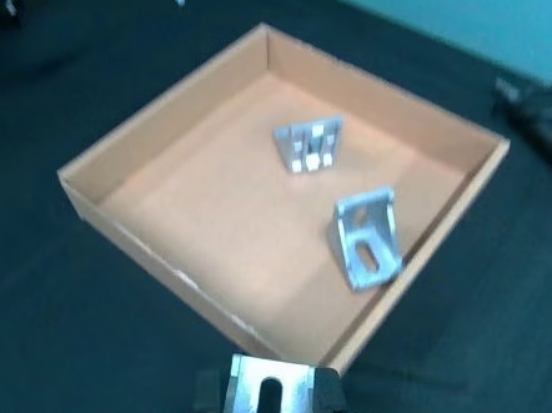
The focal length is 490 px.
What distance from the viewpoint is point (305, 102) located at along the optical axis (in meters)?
0.401

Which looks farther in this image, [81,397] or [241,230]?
[241,230]

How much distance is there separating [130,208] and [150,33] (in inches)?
8.12

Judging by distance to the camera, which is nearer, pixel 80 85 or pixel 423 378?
pixel 423 378

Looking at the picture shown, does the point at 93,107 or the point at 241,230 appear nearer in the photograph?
the point at 241,230

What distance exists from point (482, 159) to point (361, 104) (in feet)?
0.309

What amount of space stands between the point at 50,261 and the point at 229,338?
0.420 ft

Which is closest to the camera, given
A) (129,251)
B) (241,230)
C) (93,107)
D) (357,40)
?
(129,251)

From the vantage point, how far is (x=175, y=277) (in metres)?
0.267

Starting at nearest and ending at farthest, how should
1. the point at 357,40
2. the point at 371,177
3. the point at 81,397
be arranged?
the point at 81,397 < the point at 371,177 < the point at 357,40

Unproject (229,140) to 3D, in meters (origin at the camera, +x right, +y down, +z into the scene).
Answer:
(-0.036, -0.050, 0.372)

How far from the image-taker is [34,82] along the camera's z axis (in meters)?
0.408

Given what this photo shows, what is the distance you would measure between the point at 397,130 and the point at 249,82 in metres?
0.125

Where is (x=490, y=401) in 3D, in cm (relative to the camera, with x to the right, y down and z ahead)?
(11.4, 10.4, 26.8)

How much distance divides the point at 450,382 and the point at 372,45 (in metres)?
0.296

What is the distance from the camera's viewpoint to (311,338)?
0.282m

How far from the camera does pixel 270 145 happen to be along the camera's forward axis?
37.0 centimetres

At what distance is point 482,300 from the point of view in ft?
0.998

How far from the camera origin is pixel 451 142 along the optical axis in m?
0.353

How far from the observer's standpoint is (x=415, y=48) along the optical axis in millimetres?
448

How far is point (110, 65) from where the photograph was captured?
1.395ft

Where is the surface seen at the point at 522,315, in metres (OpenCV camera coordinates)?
(0.145, 0.064, 0.300)

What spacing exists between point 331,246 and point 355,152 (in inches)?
3.37
